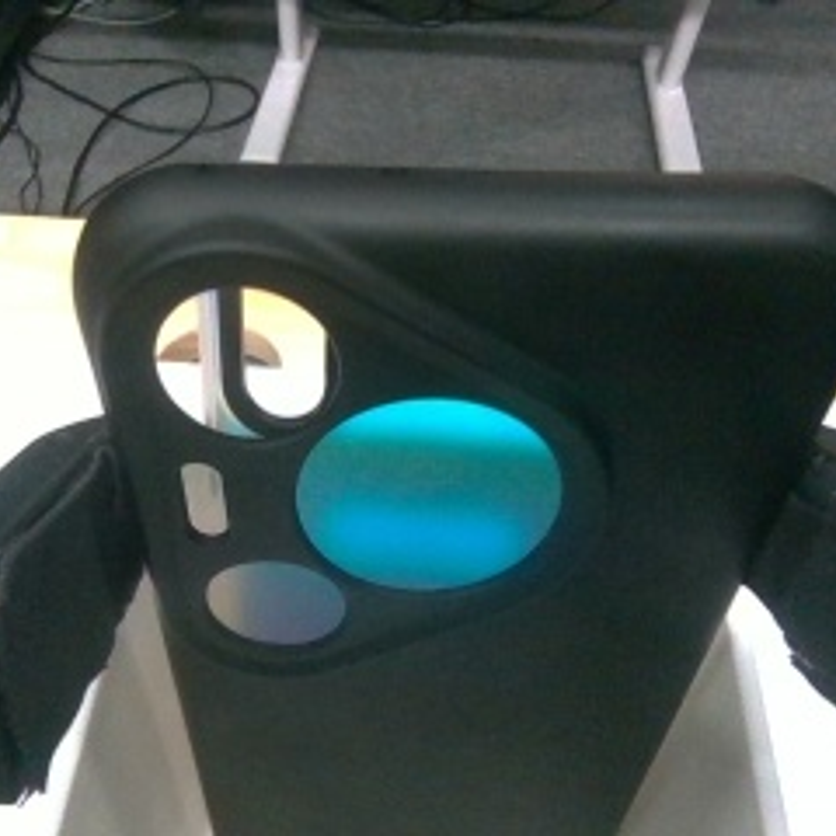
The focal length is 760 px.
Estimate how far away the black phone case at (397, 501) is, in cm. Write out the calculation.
Physical size ~ 6.9 cm
Edge pixels: (134, 501), (778, 501)
Apparent size = 778 - 134 = 644 px
Depth = focal length * physical size / apparent size = 760 * 6.9 / 644 = 8.1 cm
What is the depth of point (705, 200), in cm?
6.7
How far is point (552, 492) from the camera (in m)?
0.080
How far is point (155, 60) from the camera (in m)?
1.590
